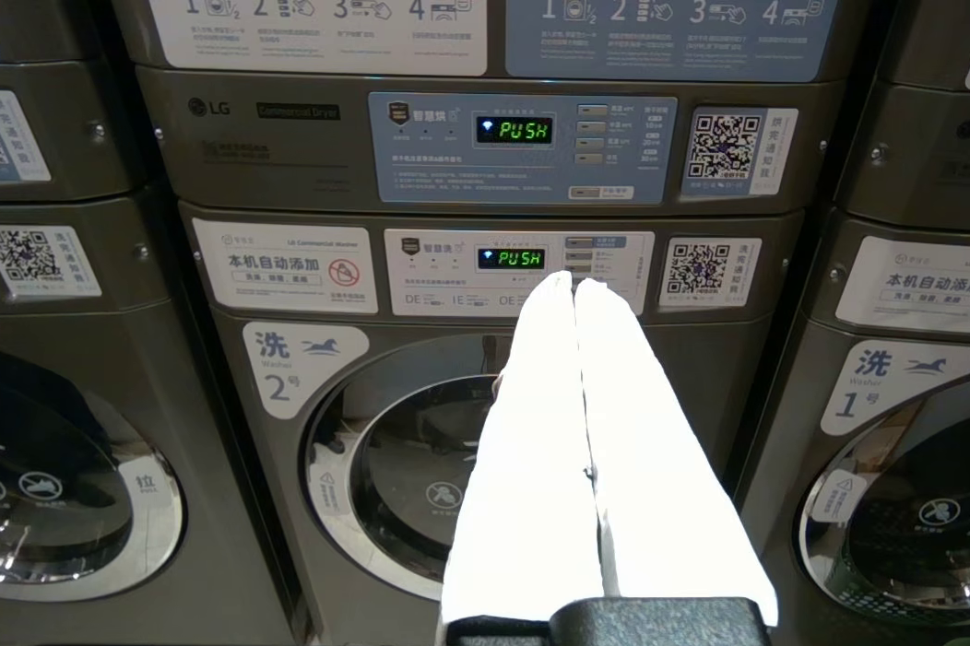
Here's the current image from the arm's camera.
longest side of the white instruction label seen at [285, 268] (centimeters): 18.6
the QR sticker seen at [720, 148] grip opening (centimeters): 6.4
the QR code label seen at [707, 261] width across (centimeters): 10.0
